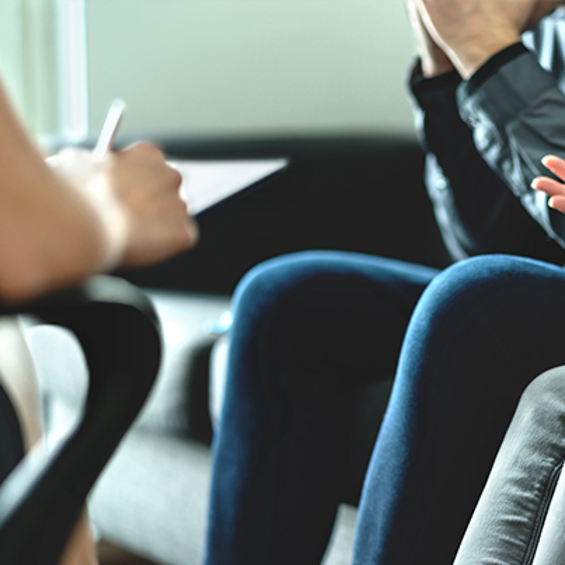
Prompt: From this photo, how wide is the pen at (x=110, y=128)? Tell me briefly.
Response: Best guess: 1.1 centimetres.

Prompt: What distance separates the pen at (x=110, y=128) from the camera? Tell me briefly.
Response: 83.3 centimetres or so.

